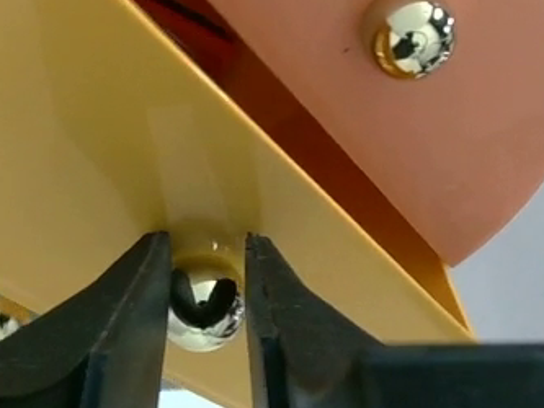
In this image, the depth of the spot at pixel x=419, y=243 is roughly 237 millimetres.
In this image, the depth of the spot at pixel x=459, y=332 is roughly 204 millimetres.
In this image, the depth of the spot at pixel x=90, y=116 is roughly 126 millimetres.
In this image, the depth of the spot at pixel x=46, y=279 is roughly 152 millimetres.
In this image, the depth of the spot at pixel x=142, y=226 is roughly 148 millimetres.
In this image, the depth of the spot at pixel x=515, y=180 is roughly 211 millimetres.
